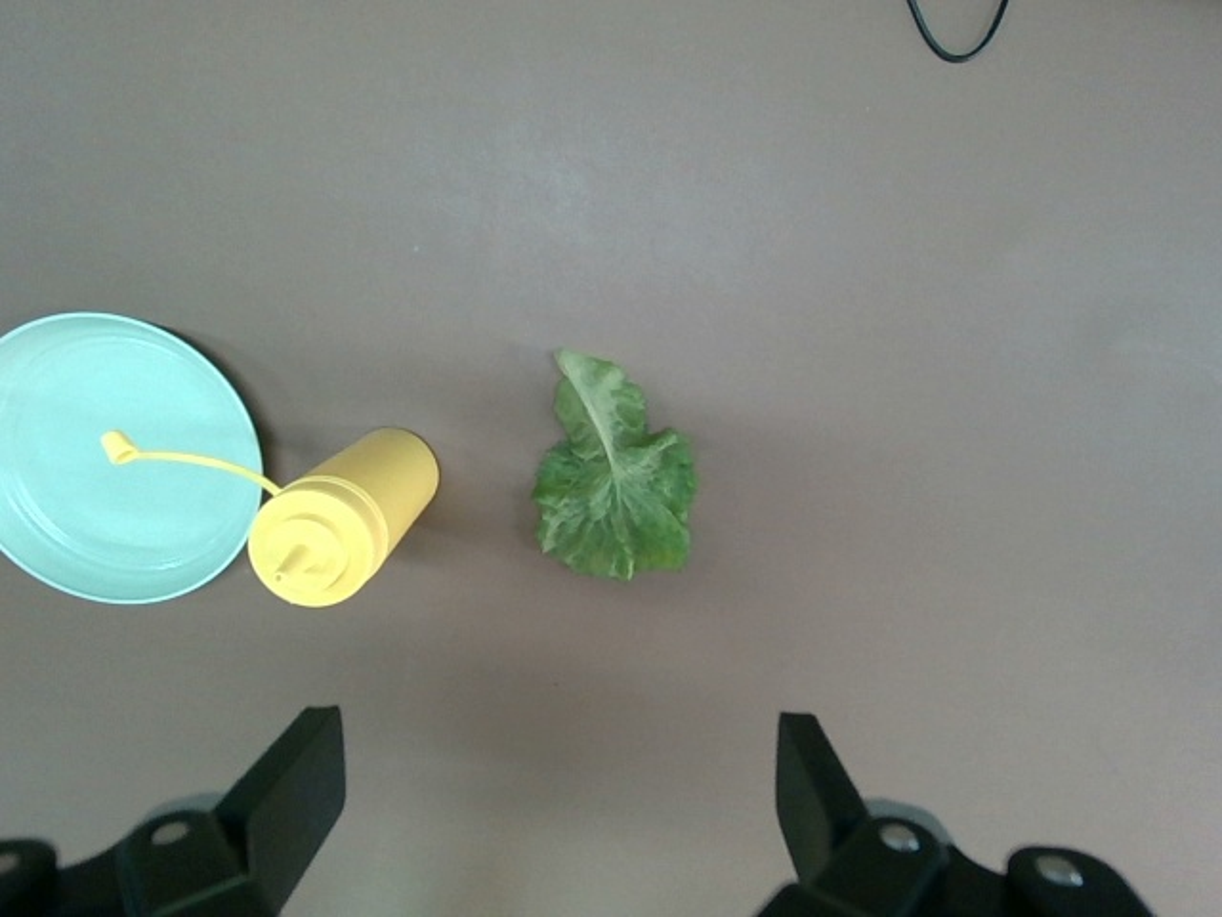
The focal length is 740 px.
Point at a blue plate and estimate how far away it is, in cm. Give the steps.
Position in the image: (142, 530)
Opposite edges: (130, 319), (130, 602)
Apparent size = 602 − 319 = 283 px
Actual size ≈ 19.5 cm
Distance = focal length × actual size / apparent size = 740 × 19.5 / 283 = 51.0 cm
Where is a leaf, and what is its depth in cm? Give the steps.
Position in the image: (613, 495)
Opposite edges: (601, 576), (634, 384)
Apparent size = √((634 − 601)² + (576 − 384)²) = 195 px
Actual size ≈ 14.1 cm
Distance = focal length × actual size / apparent size = 740 × 14.1 / 195 = 53.5 cm
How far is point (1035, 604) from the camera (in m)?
0.565
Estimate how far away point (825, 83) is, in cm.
47.4
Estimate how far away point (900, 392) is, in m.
0.523
